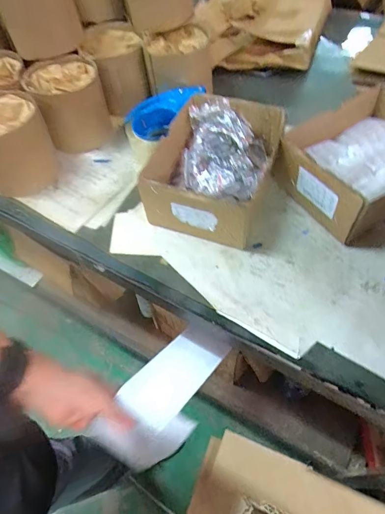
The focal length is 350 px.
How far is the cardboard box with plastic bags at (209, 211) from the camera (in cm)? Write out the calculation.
Endpoints: (236, 98), (197, 237)
True span ≈ 21.1 cm
Apparent span = √((236 − 197)² + (237 − 98)²) = 144 px
Distance = focal length × true span ÷ apparent span = 350 × 21.1 ÷ 144 = 51.3 cm
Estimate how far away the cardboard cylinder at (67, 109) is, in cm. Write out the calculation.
Endpoints: (54, 58), (81, 153)
True span ≈ 17.2 cm
Apparent span = √((81 − 54)² + (153 − 58)²) = 99 px
Distance = focal length × true span ÷ apparent span = 350 × 17.2 ÷ 99 = 60.8 cm
